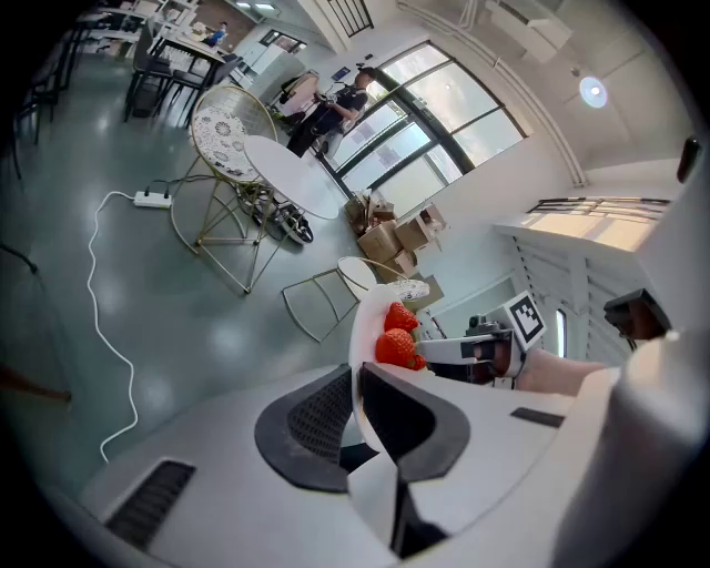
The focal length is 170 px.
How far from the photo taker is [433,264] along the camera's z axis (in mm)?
3515

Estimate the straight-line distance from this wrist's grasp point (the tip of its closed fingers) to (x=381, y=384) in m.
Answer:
0.023

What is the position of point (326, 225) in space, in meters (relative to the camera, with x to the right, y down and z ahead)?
(-0.414, -0.791, 2.187)

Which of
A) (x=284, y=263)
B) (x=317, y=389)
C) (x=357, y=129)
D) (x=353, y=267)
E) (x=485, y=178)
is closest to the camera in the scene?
(x=317, y=389)

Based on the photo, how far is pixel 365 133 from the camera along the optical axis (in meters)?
3.168

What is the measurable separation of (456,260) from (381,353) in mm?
3898

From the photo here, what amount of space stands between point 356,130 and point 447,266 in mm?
3874

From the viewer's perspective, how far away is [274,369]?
0.775 meters

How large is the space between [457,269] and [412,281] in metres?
3.019

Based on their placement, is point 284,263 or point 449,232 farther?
point 449,232

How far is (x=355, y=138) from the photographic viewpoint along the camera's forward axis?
128.28 inches

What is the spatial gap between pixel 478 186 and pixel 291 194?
3.881 meters

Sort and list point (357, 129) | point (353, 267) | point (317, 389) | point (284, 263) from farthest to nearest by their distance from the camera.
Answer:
point (357, 129), point (284, 263), point (353, 267), point (317, 389)

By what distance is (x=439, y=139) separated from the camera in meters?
2.734

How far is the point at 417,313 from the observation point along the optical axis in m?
3.857

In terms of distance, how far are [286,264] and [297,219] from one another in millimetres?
445

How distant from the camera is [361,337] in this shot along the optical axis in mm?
119

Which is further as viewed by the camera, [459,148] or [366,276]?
[459,148]

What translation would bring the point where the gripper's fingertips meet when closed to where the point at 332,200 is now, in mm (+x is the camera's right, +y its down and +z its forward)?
(-134, -475, 678)

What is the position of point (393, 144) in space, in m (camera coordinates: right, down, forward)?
(0.812, -3.148, 3.107)

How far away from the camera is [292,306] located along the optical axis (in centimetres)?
109.2

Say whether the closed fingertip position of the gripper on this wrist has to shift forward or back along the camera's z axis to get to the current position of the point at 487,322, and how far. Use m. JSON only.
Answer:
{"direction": "forward", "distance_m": 0.107}

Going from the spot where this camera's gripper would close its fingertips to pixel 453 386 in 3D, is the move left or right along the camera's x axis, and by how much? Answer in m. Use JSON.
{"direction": "right", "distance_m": 0.038}

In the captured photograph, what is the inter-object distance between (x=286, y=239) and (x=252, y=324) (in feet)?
2.767

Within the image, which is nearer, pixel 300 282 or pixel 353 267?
pixel 353 267

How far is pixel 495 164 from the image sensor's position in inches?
95.34

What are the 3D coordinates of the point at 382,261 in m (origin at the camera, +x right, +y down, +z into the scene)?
(0.425, -0.388, 2.828)
